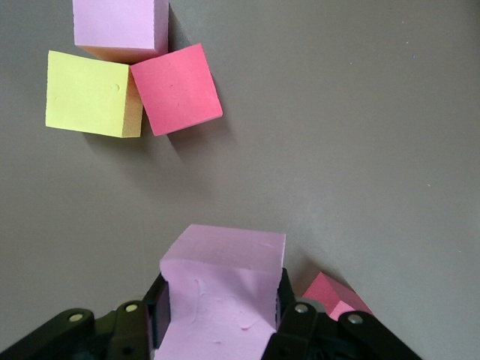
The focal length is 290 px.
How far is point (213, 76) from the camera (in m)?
0.297
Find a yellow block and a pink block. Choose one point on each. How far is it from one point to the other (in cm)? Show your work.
Yellow block: at (92, 94), depth ≈ 23.5 cm
Pink block: at (175, 85), depth ≈ 23.9 cm
Gap across the image ≈ 6.7 cm
Depth gap = 23.9 − 23.5 = 0.4 cm
Total distance = √(gap across the image² + depth gap²) = √(6.7² + 0.4²) = 6.7 cm
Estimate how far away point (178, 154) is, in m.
0.309
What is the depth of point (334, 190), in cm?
33.2
